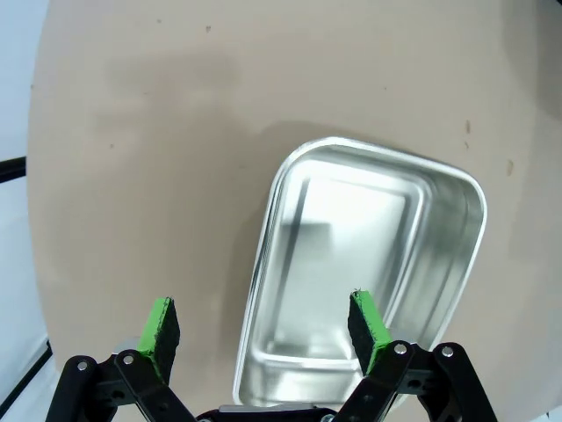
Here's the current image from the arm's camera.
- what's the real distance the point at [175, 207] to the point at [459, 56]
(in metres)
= 0.224
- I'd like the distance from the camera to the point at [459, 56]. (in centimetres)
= 18.2
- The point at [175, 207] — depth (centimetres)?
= 19.7
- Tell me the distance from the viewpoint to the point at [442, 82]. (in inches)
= 7.4
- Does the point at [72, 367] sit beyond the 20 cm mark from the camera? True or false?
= False
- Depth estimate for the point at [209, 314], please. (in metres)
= 0.220
